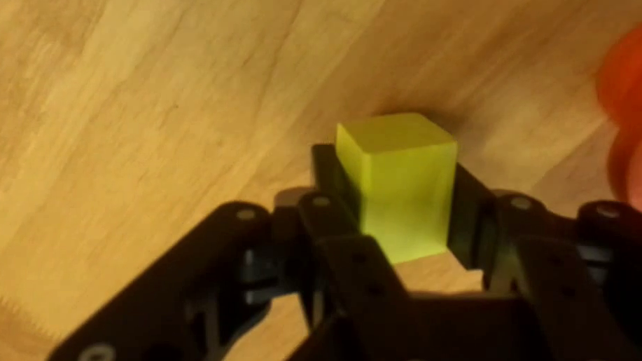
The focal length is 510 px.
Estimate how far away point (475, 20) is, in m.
0.158
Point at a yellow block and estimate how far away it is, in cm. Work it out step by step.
Position in the image: (398, 151)
Opposite edges: (390, 115), (418, 257)
Span in the image = √((418 − 390)² + (257 − 115)²) = 145 px
Physical span ≈ 4.3 cm
Depth = focal length × physical span ÷ span in the image = 510 × 4.3 ÷ 145 = 15.1 cm
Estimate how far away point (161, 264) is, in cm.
10.2
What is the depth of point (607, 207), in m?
0.121
